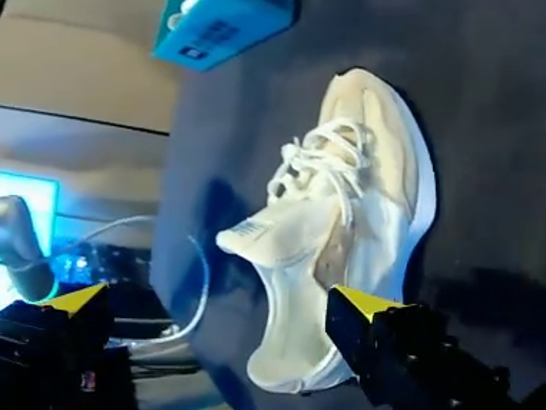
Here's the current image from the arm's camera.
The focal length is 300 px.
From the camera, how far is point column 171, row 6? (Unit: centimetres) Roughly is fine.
It's 61 cm away.

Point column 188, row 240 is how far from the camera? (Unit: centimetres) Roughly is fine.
It's 67 cm away.

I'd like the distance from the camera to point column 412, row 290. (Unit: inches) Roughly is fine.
That's 9 in.

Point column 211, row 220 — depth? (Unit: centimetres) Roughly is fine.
Approximately 58 cm.

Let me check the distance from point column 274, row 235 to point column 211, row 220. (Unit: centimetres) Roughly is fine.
They're about 42 cm apart.

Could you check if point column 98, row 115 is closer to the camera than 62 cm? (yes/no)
no

